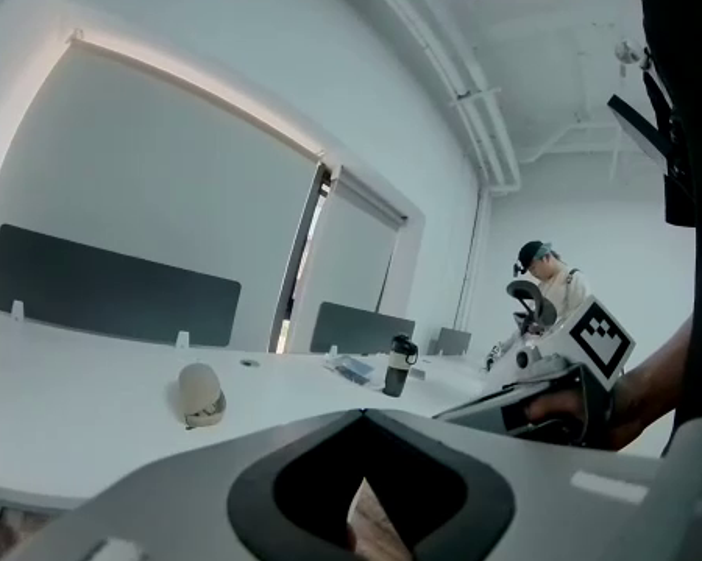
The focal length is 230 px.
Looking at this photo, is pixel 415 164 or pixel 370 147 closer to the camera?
pixel 370 147

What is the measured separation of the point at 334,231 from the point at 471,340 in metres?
2.127

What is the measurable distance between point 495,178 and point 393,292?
2.142 meters

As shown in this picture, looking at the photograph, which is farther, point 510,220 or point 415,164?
point 510,220

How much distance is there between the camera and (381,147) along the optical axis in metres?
1.299

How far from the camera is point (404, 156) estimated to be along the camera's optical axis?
57.75 inches

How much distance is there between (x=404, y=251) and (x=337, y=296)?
66.5 centimetres

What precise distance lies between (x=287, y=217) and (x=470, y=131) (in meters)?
1.973

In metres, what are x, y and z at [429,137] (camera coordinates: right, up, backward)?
(0.611, 1.149, -1.675)

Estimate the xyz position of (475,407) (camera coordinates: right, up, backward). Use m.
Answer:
(0.100, -0.103, -0.161)

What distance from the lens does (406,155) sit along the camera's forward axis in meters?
1.479

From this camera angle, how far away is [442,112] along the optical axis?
5.951 feet

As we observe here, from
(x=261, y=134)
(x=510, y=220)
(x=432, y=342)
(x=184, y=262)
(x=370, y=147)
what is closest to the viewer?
(x=184, y=262)

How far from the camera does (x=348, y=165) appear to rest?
1282 mm

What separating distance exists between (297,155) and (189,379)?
105.3 centimetres

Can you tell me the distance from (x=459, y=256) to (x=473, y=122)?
1295 mm

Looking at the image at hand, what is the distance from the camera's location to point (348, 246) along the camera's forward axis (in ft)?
4.721

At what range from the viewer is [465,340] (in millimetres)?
2290

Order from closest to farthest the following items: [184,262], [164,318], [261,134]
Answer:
[164,318], [184,262], [261,134]

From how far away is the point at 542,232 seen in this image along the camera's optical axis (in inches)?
88.02

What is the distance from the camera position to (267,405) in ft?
1.596

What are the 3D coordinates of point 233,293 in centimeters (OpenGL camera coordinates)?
(-39.7, -4.1, -75.2)

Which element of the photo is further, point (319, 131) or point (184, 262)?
point (319, 131)
